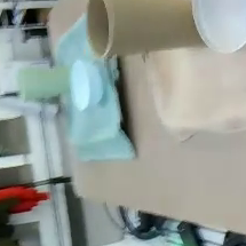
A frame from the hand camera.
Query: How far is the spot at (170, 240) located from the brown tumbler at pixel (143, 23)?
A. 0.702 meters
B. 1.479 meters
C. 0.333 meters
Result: A.
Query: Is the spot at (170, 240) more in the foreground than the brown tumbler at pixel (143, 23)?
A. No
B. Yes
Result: A.
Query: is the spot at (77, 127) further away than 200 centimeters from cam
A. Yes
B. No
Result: B.
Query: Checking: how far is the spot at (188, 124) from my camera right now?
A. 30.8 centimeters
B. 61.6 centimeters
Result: B.
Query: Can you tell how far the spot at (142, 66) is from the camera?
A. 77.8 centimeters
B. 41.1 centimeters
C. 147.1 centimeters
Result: A.
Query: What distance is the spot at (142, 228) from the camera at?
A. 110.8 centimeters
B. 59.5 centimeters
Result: A.
